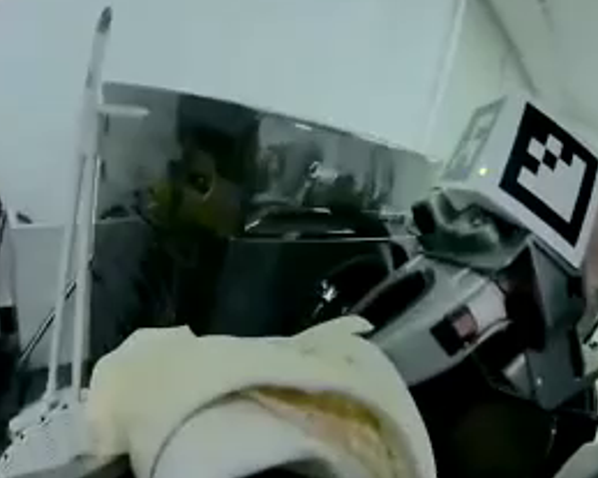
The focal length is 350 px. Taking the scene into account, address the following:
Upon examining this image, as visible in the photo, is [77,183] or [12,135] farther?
[12,135]

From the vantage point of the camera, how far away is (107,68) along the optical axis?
31.41 inches

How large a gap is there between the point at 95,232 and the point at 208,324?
479 millimetres

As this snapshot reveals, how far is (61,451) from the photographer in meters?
0.389

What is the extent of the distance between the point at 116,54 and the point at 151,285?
2.235 feet

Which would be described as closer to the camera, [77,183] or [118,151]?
[77,183]

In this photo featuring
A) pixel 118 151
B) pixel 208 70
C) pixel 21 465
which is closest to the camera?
pixel 21 465

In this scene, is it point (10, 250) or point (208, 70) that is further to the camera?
point (208, 70)

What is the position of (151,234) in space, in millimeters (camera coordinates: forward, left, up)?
(513, 225, 11)

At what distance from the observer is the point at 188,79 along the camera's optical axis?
3.244ft

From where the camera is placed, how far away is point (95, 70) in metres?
0.417

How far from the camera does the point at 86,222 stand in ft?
1.519

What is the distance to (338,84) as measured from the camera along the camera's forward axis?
4.875ft

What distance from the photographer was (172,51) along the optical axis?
3.012ft

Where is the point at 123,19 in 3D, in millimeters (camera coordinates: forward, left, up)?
(780, 406, 603)

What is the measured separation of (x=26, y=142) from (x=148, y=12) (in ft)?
1.606

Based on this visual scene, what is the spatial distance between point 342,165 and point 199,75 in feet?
2.581

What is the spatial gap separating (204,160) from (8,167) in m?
0.679

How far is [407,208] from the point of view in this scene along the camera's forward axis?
0.595 metres

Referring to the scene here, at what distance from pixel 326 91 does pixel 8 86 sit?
45.63 inches

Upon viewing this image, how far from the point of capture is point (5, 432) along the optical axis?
1.732ft

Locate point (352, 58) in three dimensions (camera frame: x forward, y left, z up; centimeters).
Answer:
(148.6, -25.5, 74.3)

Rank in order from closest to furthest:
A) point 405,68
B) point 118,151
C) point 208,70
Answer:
point 118,151, point 208,70, point 405,68
